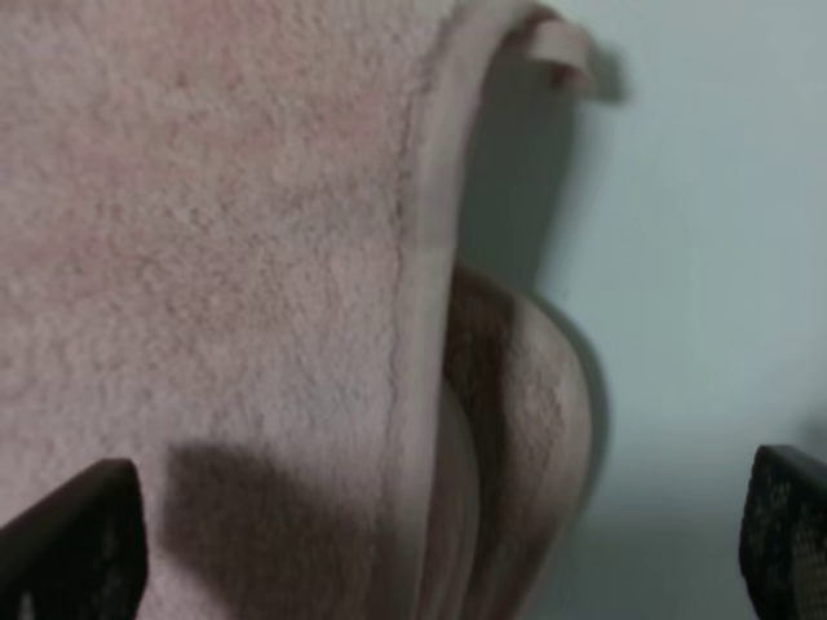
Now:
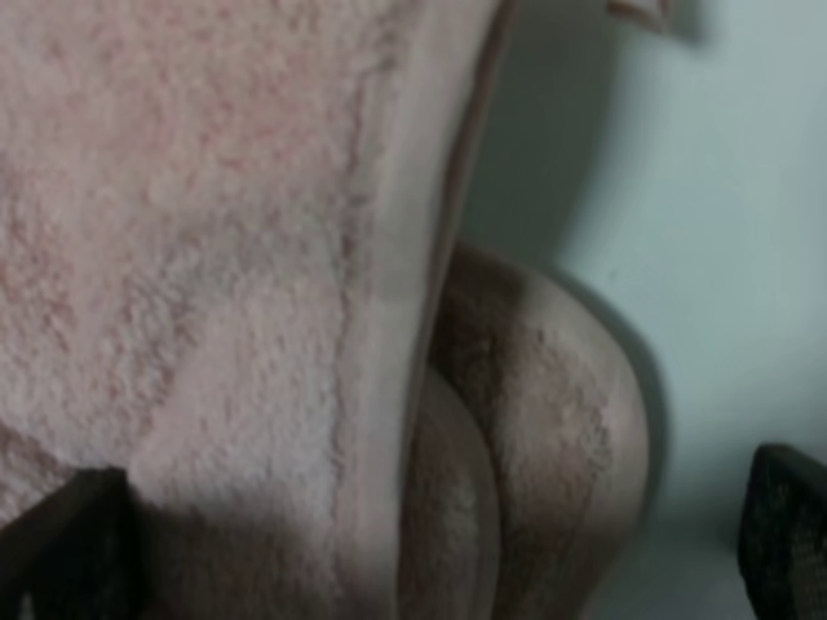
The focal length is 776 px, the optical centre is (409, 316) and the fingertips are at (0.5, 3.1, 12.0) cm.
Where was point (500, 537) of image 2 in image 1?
[480, 497]
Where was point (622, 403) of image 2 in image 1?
[570, 383]
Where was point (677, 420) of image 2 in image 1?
[615, 413]
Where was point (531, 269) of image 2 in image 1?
[506, 283]
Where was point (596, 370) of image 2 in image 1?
[550, 357]
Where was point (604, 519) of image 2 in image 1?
[558, 478]
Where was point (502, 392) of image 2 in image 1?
[480, 376]
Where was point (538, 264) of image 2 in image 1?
[514, 283]
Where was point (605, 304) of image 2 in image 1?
[562, 316]
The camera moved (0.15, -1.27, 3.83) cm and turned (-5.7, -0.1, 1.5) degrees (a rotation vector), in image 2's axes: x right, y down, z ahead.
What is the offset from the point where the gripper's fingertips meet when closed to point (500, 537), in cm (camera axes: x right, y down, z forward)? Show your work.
Same point in image 1: (480, 497)
Lens distortion: small
With the camera's turn undone = (480, 497) rotated by (5.7, 0.1, -1.5) degrees = (484, 415)
Shift in y = 415 - 537 = -122 px
Pixels from centre = 415 - 316 = 99 px
Depth = (focal length · move down - pixels from centre · move ahead) / shift = (776 · (-1.27) - 99 · 3.83) / (-122) = (-985.52 - 379.17) / (-122) = -1364.69 / (-122) = 11.2 cm
Right of the camera = (x - centre x) · depth / focal length = (500 - 409) · 11.2 / 776 = 1.3 cm
Down from the camera = (y - centre y) · depth / focal length = (537 - 316) · 11.2 / 776 = 3.2 cm
Offset = (right, down, depth) - fingertips = (1.3, 3.2, 11.2) - (0.5, 3.1, 12.0) = (0.8, 0.1, -0.8) cm
Between the fingers? yes
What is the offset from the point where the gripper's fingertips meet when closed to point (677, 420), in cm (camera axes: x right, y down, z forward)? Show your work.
Same point in image 1: (615, 413)
Lens distortion: small
With the camera's turn undone = (615, 413) rotated by (5.7, 0.1, -1.5) degrees = (616, 330)
Shift in y = 330 - 420 = -90 px
Pixels from centre = 330 - 316 = 14 px
Depth = (focal length · move down - pixels from centre · move ahead) / shift = (776 · (-1.27) - 14 · 3.83) / (-90) = (-985.52 - 53.62) / (-90) = -1039.14 / (-90) = 11.5 cm
Right of the camera = (x - centre x) · depth / focal length = (677 - 409) · 11.5 / 776 = 4.0 cm
Down from the camera = (y - centre y) · depth / focal length = (420 - 316) · 11.5 / 776 = 1.5 cm
Offset = (right, down, depth) - fingertips = (4.0, 1.5, 11.5) - (0.5, 3.1, 12.0) = (3.5, -1.6, -0.5) cm
Between the fingers? maybe
